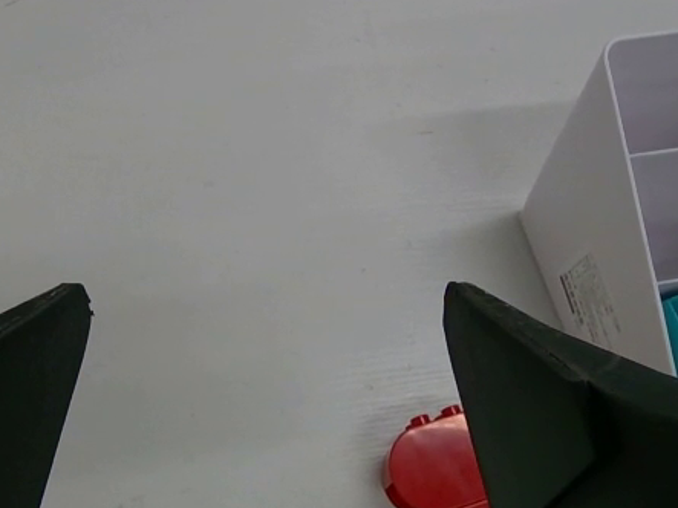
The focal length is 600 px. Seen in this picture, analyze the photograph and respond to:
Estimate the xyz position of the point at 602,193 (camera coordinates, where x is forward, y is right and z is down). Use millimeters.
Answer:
(284, 120, -28)

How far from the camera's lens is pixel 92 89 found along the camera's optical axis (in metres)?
0.41

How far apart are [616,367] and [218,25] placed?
426 mm

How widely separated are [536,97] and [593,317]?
0.18m

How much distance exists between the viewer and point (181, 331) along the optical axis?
0.33m

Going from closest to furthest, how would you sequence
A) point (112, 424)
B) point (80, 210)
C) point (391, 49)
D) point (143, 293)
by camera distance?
1. point (112, 424)
2. point (143, 293)
3. point (80, 210)
4. point (391, 49)

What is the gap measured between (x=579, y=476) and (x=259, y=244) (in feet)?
0.95

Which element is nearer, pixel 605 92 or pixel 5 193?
pixel 605 92

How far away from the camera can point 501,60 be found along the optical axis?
0.44m

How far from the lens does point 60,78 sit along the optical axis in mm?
416

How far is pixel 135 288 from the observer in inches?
13.47

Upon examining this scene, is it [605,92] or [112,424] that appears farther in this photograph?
[112,424]

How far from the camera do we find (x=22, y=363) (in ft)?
0.36

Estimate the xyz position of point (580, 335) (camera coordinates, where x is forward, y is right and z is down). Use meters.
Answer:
(0.329, 0.127, 0.043)

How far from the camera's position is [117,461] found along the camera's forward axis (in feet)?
0.97

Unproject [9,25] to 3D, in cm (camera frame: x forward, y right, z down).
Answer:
(44.0, -25.8, -18.0)

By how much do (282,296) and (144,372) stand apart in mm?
87

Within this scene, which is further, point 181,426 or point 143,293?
point 143,293

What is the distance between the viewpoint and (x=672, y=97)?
30.9 cm

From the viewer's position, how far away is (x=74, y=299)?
138 millimetres

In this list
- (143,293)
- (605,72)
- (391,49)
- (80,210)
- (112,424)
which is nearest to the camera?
(605,72)

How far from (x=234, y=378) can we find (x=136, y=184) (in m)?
0.14

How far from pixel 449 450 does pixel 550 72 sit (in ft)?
0.95
